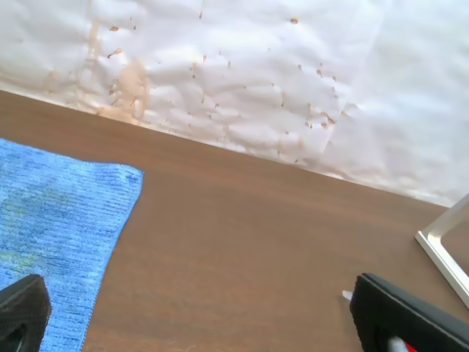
**Distance between end-effector fingertips and the blue cloth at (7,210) (millimetres)?**
301

